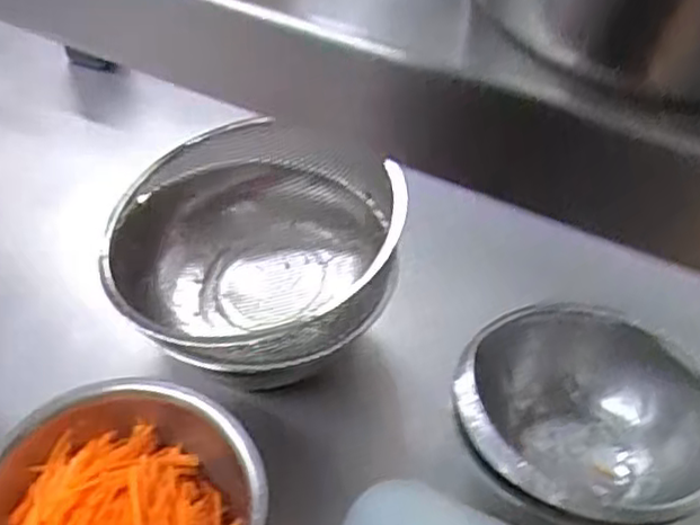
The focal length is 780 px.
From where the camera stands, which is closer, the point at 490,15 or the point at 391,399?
the point at 490,15

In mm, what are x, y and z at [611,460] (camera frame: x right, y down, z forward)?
(186, 141, 566)

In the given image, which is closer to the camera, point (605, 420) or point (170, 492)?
point (170, 492)

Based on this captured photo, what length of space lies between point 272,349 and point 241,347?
0.03 m

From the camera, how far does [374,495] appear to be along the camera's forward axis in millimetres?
517

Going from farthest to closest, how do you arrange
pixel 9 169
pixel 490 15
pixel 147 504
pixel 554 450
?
pixel 9 169
pixel 554 450
pixel 147 504
pixel 490 15

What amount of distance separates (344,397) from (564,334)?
171 millimetres

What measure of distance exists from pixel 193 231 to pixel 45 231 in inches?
15.88

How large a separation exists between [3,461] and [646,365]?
44.5cm

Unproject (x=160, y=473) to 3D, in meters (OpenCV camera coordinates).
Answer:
(-0.123, 0.137, 0.497)

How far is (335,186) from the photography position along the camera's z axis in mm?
653

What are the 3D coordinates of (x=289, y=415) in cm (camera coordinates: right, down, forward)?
(-4.8, 12.0, 60.6)

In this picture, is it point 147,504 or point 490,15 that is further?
point 147,504

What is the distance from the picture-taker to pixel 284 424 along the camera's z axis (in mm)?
607

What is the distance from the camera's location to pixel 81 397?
514 millimetres

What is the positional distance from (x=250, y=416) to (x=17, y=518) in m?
0.19

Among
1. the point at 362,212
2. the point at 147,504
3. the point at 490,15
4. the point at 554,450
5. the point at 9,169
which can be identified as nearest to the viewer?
the point at 490,15

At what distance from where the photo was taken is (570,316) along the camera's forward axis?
0.57 meters

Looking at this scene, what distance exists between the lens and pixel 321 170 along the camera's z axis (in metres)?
0.65

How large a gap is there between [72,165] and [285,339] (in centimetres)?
47.6

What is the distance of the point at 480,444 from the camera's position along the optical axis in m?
0.49

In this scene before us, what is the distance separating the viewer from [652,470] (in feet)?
1.74

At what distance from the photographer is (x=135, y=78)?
0.82 metres
